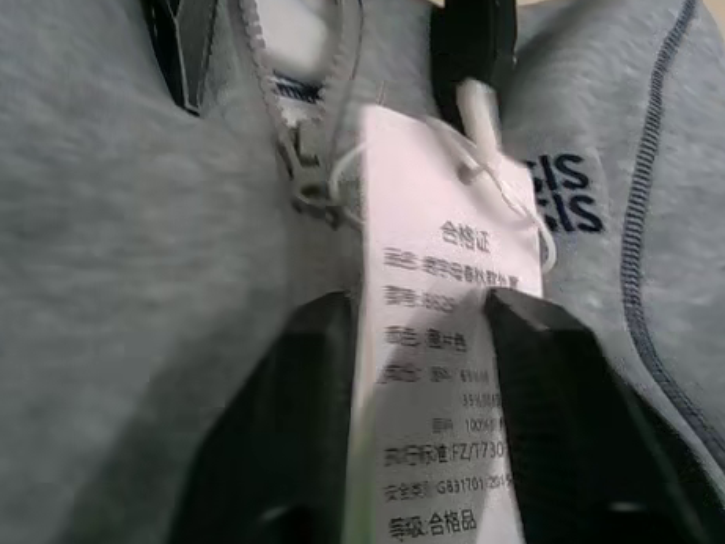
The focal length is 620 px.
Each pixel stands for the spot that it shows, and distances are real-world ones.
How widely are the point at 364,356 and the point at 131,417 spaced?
0.033 meters

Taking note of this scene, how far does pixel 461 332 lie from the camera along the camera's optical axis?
0.103 meters

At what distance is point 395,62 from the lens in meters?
0.160

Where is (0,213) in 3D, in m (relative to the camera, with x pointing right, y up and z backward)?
(-0.050, 0.008, -0.086)

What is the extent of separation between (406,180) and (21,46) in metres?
0.066

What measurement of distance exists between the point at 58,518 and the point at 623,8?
0.195 m

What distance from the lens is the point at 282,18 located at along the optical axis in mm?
145

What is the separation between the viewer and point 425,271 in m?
0.102

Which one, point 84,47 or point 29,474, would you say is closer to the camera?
point 29,474

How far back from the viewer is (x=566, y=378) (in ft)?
0.238

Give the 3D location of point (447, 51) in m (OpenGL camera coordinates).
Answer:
(0.023, 0.059, -0.164)

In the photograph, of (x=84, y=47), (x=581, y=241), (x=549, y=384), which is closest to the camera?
(x=549, y=384)

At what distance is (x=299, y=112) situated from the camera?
0.142m

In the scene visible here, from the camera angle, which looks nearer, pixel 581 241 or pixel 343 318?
pixel 343 318

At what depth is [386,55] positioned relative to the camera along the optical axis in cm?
15.8

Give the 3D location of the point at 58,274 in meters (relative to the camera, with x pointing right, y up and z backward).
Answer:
(-0.043, 0.000, -0.088)

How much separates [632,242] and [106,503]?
13.3 centimetres

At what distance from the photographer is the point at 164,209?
103 mm

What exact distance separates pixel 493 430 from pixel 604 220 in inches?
2.98

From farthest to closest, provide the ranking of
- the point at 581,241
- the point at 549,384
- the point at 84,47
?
the point at 581,241 > the point at 84,47 > the point at 549,384

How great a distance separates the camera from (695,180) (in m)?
0.177

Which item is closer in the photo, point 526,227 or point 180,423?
point 180,423

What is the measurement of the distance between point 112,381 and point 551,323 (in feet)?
0.198
